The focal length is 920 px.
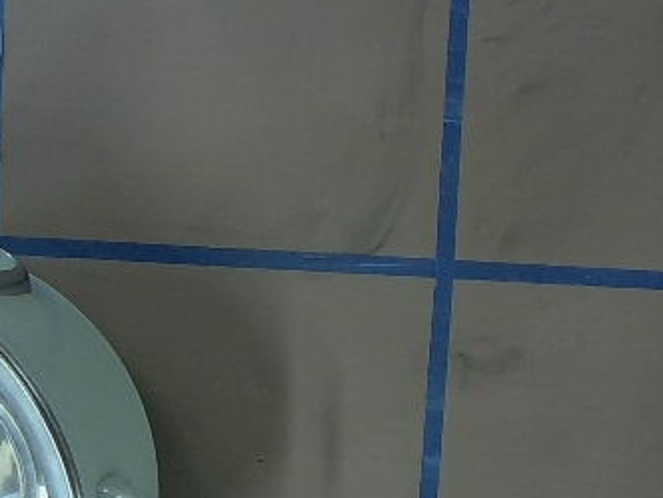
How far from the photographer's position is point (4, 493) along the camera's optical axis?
1.374 feet

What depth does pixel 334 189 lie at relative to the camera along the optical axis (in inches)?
19.20

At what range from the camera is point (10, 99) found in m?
0.496

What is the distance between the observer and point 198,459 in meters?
0.491

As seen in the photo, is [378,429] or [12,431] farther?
[378,429]

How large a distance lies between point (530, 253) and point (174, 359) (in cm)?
19.6

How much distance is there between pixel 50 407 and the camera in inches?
14.28

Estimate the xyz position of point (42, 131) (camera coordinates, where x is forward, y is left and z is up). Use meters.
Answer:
(0.495, 0.151, 0.061)

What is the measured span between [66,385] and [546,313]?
0.244m

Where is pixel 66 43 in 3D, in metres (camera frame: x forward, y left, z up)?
(0.494, 0.137, 0.106)

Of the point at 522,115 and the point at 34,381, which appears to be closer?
the point at 34,381

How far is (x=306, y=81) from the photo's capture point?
19.22 inches

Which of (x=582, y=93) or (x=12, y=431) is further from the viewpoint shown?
(x=582, y=93)

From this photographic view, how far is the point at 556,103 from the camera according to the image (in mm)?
482

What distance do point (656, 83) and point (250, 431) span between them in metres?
0.279

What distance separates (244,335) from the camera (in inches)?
19.28

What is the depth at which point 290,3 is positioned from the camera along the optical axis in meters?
0.489

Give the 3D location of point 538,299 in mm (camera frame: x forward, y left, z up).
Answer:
(482, -109, -26)

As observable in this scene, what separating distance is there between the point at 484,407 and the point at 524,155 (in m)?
0.134

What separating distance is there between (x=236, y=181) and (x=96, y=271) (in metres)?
0.088

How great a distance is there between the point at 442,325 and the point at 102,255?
0.183 metres
